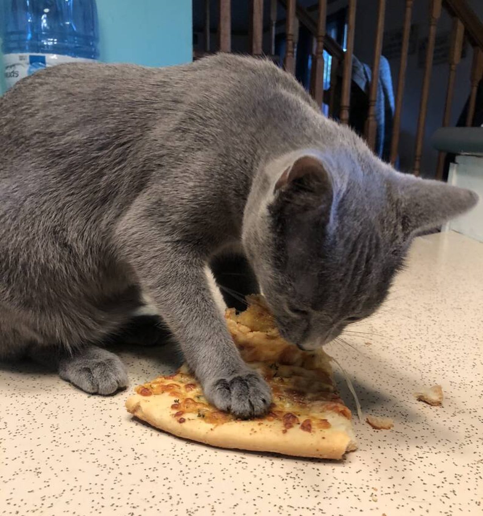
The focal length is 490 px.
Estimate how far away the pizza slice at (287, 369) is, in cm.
29.8
